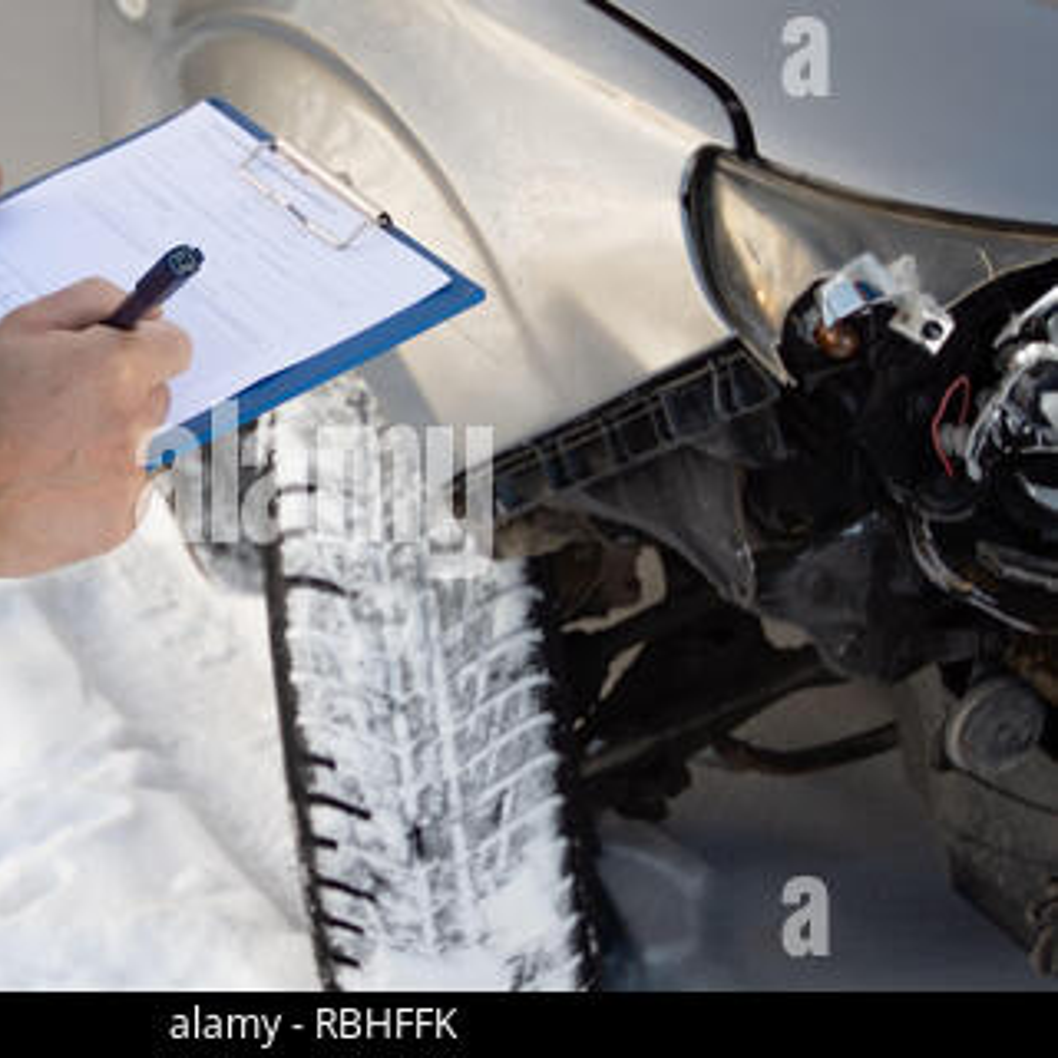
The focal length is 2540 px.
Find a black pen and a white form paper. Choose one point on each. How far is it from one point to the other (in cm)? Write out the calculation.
Black pen: at (157, 285), depth ≈ 103.8 cm
White form paper: at (117, 243), depth ≈ 116.9 cm
Difference in the image plane ≈ 4.2 cm
Depth difference = 116.9 - 103.8 = 13.1 cm
Straight-line distance = sqrt(difference in the image plane^2 + depth difference^2) = sqrt(4.2^2 + 13.1^2) = 13.8 cm
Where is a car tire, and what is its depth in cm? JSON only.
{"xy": [421, 745], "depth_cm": 146.5}
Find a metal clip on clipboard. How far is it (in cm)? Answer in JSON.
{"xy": [325, 183], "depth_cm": 117.9}
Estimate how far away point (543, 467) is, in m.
1.305
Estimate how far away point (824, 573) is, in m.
1.325
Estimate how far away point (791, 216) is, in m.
1.204
